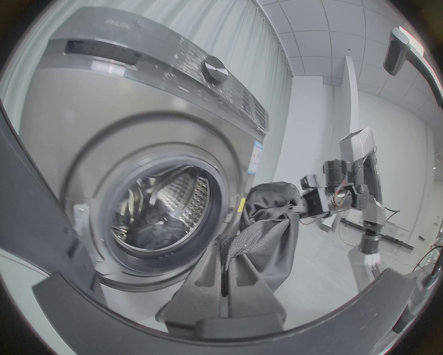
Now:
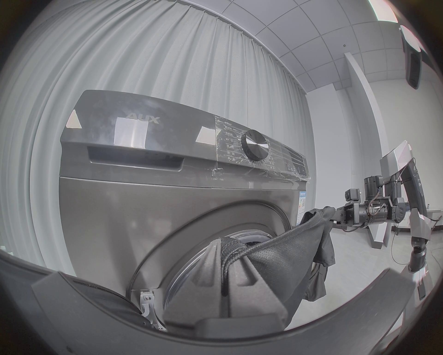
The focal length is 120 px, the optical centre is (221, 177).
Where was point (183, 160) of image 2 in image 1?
[140, 58]
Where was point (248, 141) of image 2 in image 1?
[208, 65]
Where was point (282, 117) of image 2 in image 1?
[261, 87]
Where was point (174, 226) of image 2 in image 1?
[115, 118]
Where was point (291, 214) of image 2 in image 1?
[242, 155]
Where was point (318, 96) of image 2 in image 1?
[304, 82]
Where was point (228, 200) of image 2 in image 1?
[175, 108]
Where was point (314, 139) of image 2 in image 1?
[286, 120]
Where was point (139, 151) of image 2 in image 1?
[105, 45]
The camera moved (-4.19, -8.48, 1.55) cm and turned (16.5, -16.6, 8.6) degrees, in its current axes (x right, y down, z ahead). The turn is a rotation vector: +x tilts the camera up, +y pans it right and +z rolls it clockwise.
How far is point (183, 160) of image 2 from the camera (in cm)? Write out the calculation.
In image 1: (140, 58)
Lens distortion: too large to triangulate
Depth by eye ≈ 15.0 cm
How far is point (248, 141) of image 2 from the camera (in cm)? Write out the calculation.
In image 1: (208, 65)
Lens distortion: too large to triangulate
Depth by eye ≈ 19.8 cm
